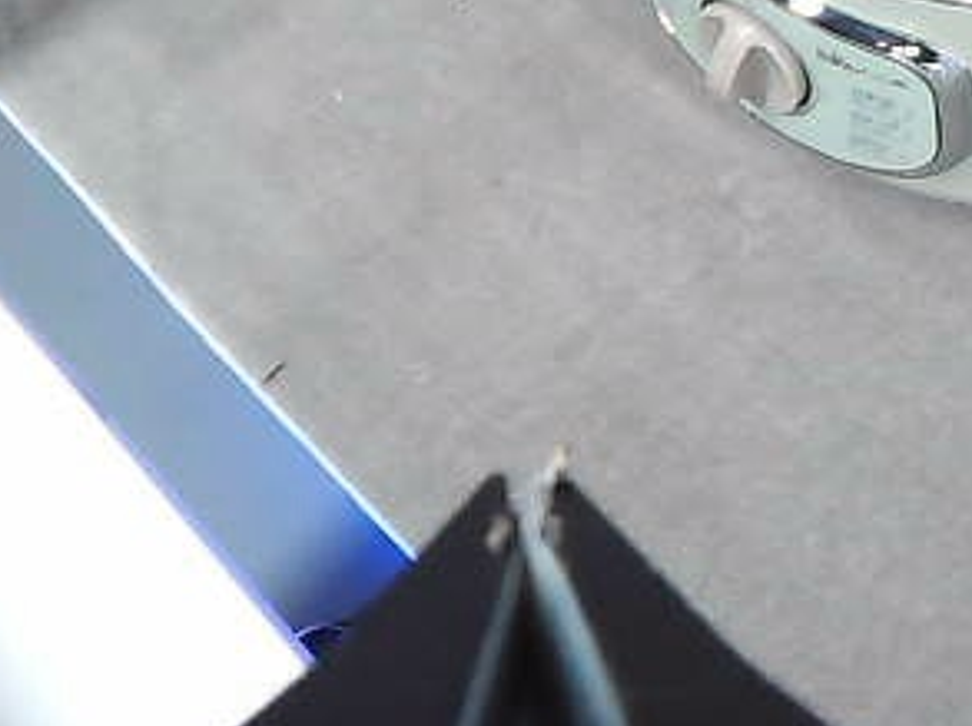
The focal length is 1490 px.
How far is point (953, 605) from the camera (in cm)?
43.4
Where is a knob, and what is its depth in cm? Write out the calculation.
Location: (754, 71)
Endpoints: (700, 17), (794, 111)
Span in the image = √((794 − 700)² + (111 − 17)²) = 133 px
True span ≈ 3.8 cm
Distance from the camera = focal length × true span / span in the image = 1490 × 3.8 / 133 = 42.6 cm
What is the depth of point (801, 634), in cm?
44.0
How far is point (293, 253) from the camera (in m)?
0.527
